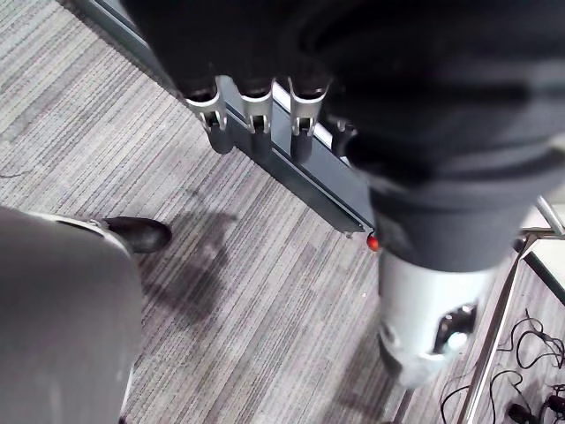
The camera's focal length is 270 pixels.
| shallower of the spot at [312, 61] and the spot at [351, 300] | the spot at [312, 61] |
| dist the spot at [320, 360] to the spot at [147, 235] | 483mm |
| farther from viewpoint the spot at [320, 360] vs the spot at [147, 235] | the spot at [320, 360] |
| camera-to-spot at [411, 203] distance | 68mm |
